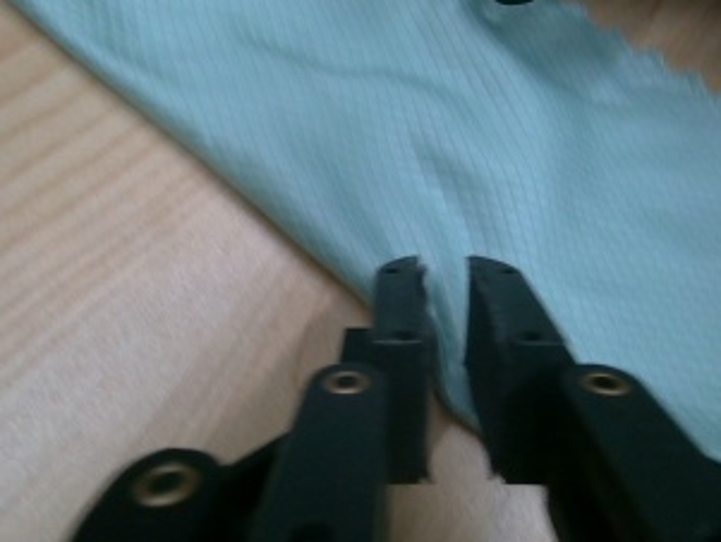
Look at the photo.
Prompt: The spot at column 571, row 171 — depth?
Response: About 12.5 cm.

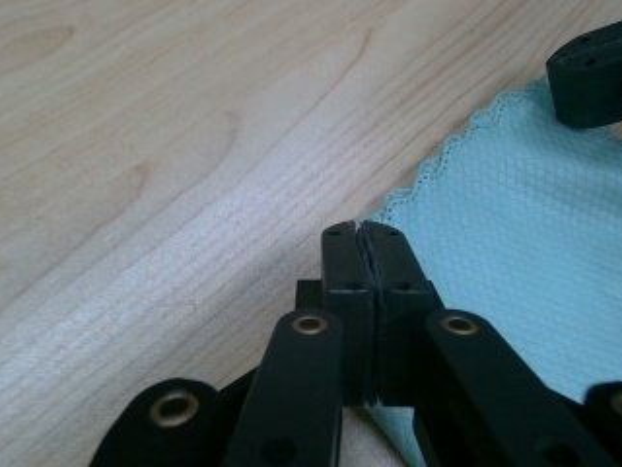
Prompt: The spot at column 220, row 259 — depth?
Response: About 11.7 cm.

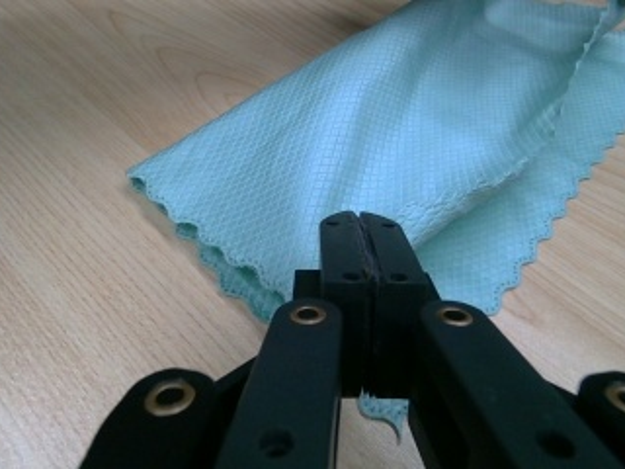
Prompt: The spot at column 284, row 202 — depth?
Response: About 14.2 cm.

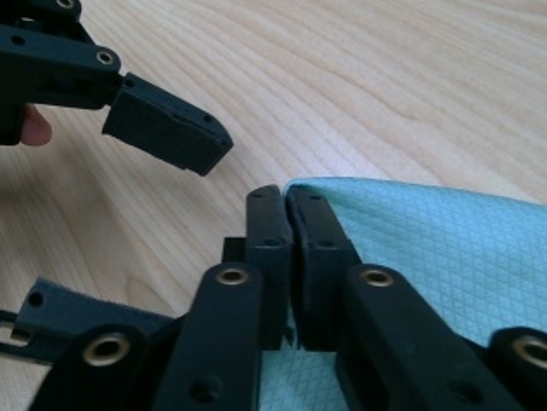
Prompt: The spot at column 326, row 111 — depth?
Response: About 16.7 cm.

